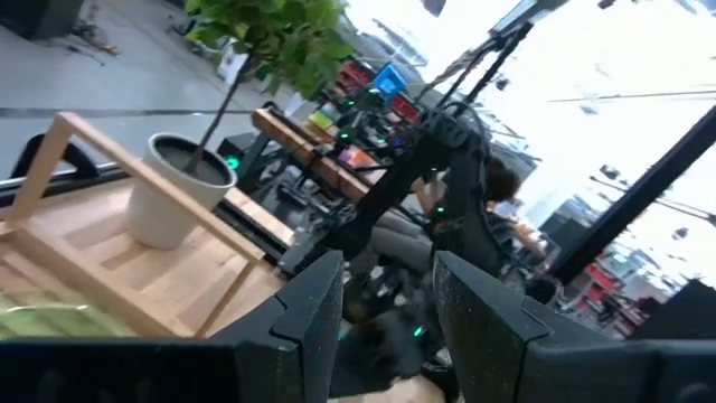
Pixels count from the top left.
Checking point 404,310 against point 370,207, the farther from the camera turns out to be point 370,207.
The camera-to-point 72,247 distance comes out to 425 mm.
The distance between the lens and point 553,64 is 4466 mm.
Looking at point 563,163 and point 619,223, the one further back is point 563,163.
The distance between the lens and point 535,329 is 61 mm.
